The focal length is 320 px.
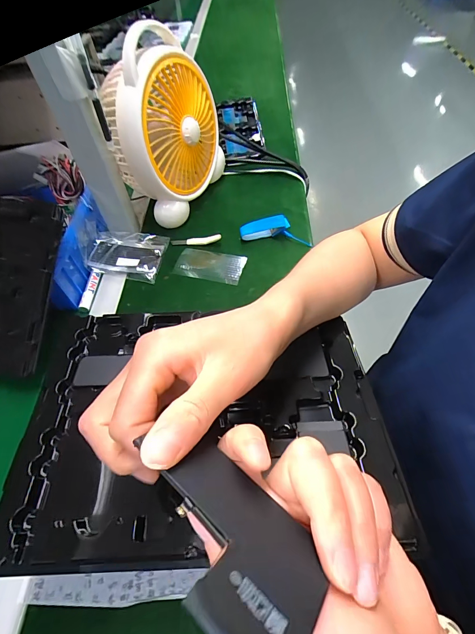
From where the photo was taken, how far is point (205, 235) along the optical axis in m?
0.539

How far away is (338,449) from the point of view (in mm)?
252

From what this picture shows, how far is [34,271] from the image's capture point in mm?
396

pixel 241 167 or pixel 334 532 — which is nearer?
pixel 334 532

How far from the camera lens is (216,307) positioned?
1.562 feet

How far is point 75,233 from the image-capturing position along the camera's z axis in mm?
462

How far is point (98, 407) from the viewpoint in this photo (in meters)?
0.176

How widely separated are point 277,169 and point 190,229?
23.3 centimetres

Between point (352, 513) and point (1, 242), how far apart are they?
1.521 feet

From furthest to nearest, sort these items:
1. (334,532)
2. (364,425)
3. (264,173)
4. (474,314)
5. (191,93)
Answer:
(264,173) → (191,93) → (364,425) → (474,314) → (334,532)

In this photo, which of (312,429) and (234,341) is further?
(312,429)

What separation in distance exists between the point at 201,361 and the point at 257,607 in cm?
10.1

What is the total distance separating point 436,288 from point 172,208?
41.4 centimetres

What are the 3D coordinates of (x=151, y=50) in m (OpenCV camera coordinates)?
(-0.115, -0.358, 0.431)

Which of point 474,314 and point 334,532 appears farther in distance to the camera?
point 474,314

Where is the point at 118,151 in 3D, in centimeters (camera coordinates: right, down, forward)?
(-16.9, -23.5, 45.6)

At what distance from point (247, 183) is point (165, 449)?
0.600 metres

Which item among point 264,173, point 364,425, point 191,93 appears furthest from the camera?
point 264,173

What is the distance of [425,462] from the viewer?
24.3 cm

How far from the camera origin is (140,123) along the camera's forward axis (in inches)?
17.10

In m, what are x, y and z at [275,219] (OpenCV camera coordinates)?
(0.060, -0.155, 0.508)

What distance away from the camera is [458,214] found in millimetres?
252

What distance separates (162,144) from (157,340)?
1.342 feet
